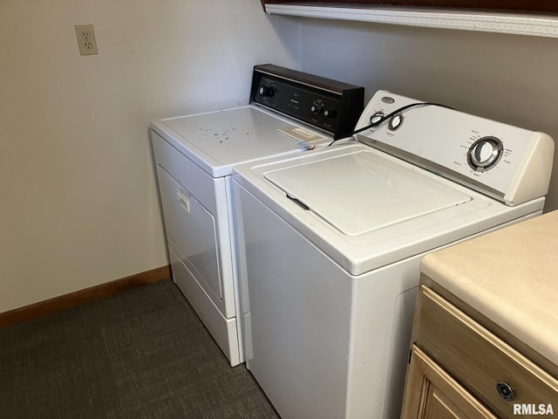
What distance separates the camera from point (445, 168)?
1300 millimetres

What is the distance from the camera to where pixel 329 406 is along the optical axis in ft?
3.95

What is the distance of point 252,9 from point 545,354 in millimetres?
1918

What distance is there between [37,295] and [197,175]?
1125mm

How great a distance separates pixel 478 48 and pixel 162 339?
168 centimetres

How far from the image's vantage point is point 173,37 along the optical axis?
2004 mm

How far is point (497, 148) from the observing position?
120 centimetres

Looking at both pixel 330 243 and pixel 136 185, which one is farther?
pixel 136 185

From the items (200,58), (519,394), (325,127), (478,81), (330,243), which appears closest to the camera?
(519,394)

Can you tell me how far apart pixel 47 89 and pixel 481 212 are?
1.70 m

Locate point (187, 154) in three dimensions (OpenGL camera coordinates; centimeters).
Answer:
(-34, 20, -169)

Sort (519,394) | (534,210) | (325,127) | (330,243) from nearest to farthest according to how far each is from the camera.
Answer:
(519,394) → (330,243) → (534,210) → (325,127)

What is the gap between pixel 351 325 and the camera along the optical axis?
1020 mm

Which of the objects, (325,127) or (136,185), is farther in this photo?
(136,185)

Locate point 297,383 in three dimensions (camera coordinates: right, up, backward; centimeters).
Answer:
(6, -53, -137)

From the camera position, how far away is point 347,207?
1157 millimetres

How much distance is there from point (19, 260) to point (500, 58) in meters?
2.08

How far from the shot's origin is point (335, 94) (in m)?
1.71

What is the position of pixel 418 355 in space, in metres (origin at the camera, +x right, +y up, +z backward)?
(0.30, -0.31, -0.97)

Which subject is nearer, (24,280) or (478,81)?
(478,81)

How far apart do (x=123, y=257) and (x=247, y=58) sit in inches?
45.9

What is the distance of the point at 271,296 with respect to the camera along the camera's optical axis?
1384 mm

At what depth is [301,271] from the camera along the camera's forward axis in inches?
45.7
